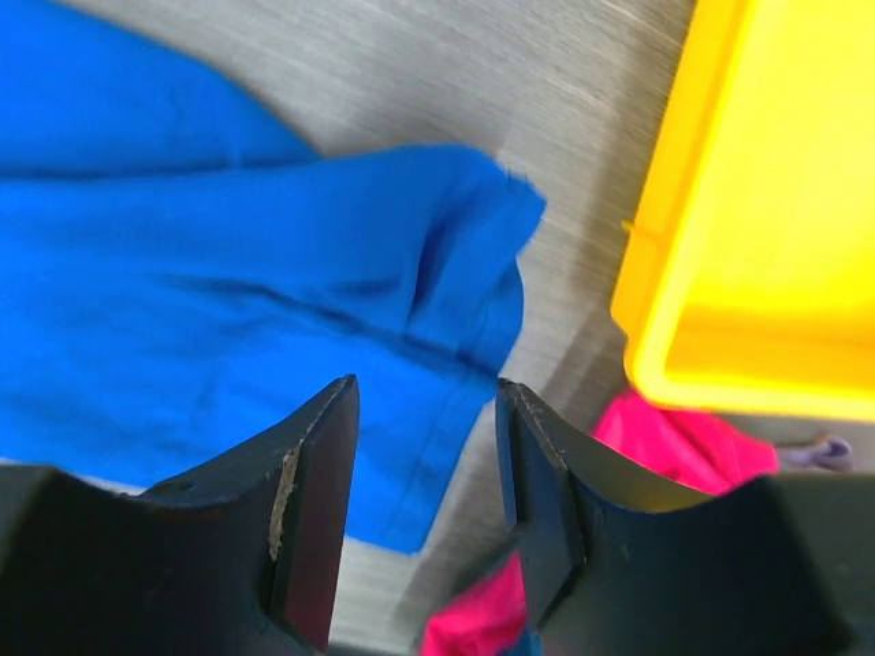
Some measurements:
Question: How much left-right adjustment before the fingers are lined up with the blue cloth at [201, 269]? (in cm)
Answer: 8.7 cm to the left

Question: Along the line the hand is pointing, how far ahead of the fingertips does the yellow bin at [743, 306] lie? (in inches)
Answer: 4.1 in

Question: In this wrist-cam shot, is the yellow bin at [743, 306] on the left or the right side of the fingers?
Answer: Right

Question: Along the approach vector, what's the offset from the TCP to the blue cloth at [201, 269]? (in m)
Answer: 0.064 m

